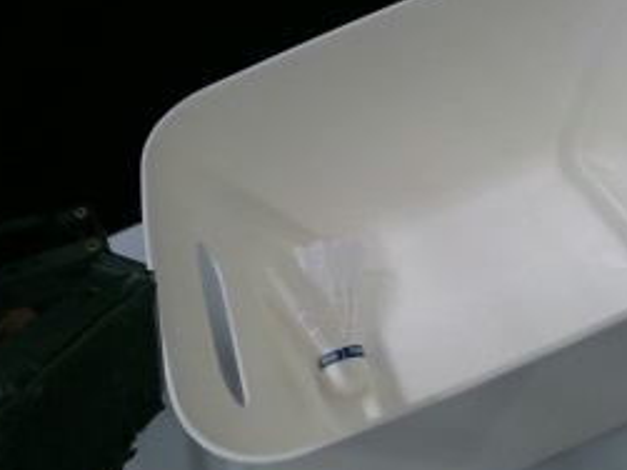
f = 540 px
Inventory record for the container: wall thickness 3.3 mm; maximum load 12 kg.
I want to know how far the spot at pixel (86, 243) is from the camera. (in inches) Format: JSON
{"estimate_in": 9.9}
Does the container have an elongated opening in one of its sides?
Yes, there is an elongated opening in the side of the container.
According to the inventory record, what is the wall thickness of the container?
3.3 mm
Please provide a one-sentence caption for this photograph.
A shuttlecock with a blue band rests inside a white bin.
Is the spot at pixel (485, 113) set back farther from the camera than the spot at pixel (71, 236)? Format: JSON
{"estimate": true}
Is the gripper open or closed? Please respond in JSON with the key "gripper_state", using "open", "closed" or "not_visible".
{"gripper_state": "not_visible"}
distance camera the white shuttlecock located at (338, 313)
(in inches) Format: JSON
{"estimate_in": 12.5}
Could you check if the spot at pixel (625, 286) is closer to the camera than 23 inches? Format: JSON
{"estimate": true}
